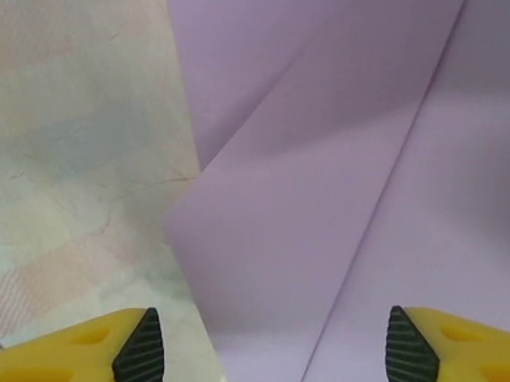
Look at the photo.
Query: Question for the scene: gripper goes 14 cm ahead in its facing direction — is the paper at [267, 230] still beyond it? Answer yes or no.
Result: No
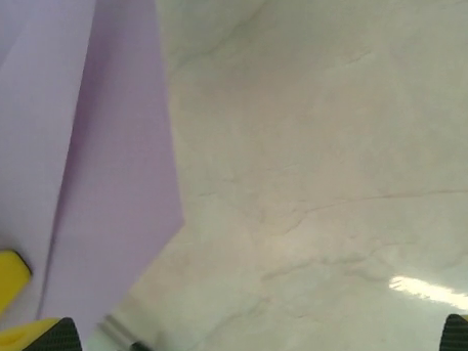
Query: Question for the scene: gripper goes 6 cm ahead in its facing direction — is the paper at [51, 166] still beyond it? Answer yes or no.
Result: Yes
